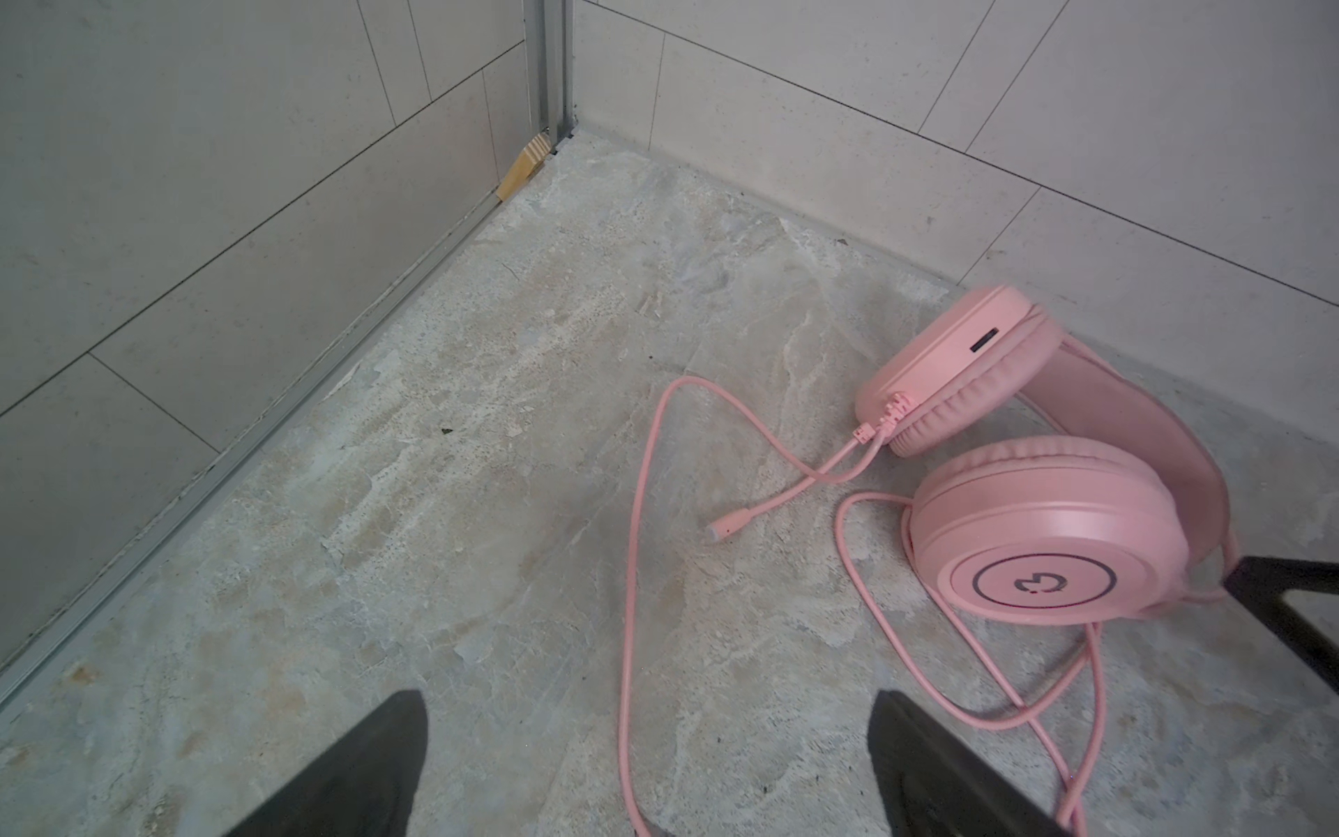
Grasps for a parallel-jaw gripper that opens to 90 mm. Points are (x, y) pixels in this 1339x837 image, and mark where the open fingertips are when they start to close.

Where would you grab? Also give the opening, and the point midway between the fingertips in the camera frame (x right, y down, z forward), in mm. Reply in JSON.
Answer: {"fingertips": [[723, 496], [751, 547]], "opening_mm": 31, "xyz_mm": [50, 40, 263]}

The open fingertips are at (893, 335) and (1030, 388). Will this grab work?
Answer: Yes

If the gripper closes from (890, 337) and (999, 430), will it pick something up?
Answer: Yes

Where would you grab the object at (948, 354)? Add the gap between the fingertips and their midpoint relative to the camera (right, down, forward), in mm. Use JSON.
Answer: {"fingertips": [[894, 316], [1021, 433]], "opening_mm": 83, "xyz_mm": [162, -36, 246]}

